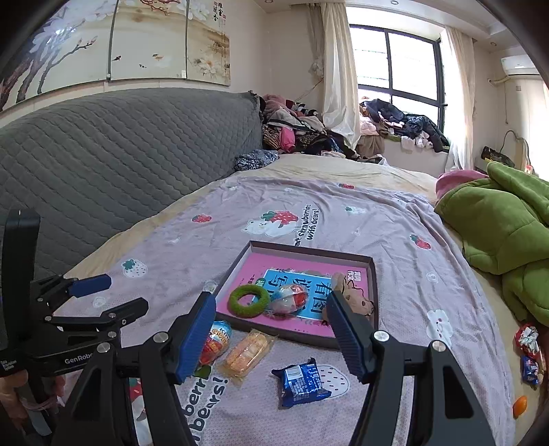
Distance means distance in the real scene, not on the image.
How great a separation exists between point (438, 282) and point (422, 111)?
333.5cm

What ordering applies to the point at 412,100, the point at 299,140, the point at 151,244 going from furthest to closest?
the point at 412,100 > the point at 299,140 > the point at 151,244

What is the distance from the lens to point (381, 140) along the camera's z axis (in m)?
2.183

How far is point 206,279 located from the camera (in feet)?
1.450

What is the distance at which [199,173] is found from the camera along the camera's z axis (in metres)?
1.050

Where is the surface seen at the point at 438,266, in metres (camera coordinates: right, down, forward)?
(0.440, 0.069, 0.428)

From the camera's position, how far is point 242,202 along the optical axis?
774 millimetres

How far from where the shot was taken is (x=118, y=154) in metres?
0.600

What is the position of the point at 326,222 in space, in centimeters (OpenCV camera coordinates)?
(16.6, -5.5, 63.9)

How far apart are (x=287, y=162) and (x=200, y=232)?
3.329ft

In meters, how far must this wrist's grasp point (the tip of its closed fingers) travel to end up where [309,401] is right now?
0.207

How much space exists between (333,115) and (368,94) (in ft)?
3.819

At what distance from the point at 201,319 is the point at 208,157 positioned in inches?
46.47

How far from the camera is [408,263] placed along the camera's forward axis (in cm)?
45.3

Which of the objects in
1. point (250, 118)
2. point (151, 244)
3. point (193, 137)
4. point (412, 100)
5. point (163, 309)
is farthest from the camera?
point (412, 100)

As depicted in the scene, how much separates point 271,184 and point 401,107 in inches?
116.47

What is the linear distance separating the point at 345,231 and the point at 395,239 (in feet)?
0.508

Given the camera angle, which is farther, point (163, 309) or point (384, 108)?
point (384, 108)

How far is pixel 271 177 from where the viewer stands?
103.7 centimetres

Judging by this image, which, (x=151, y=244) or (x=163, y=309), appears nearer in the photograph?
(x=163, y=309)

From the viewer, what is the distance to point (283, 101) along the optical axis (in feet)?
5.869

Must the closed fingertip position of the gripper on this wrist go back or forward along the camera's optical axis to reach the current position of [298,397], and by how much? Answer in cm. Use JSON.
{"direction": "forward", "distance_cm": 8.4}

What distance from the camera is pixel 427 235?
540 mm

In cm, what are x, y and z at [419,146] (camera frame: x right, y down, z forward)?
(187.1, -118.7, 200.2)

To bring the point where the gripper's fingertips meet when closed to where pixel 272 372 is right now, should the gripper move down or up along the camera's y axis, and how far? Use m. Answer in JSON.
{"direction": "down", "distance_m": 0.151}

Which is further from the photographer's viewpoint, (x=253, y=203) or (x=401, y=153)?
(x=401, y=153)

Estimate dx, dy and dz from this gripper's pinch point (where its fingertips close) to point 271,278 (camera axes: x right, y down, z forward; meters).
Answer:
(-0.004, 0.047, 0.322)
